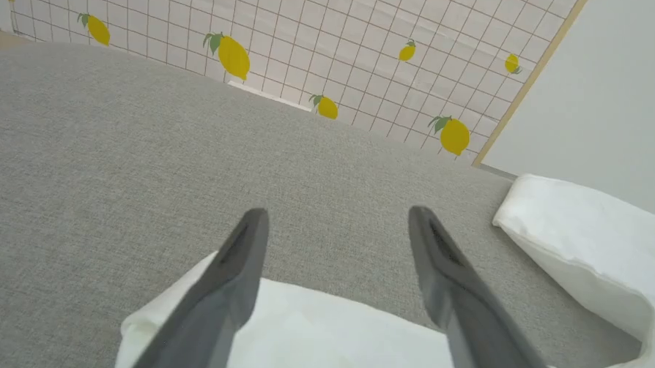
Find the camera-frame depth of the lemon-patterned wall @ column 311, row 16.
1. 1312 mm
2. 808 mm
2. 808 mm
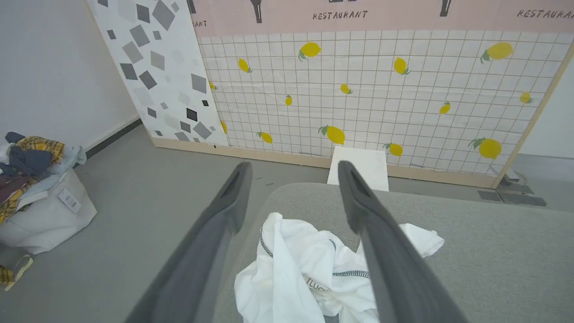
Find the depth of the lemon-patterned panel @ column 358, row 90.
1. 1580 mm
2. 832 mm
2. 832 mm
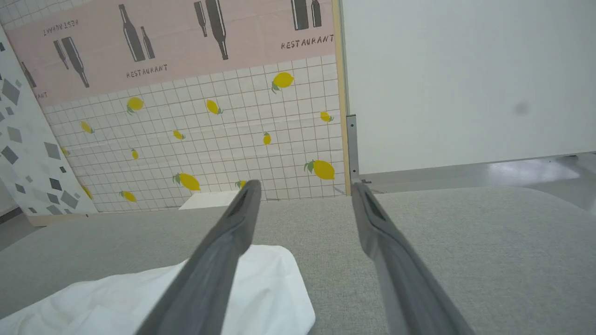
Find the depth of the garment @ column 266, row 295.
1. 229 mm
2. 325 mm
1. 229 mm
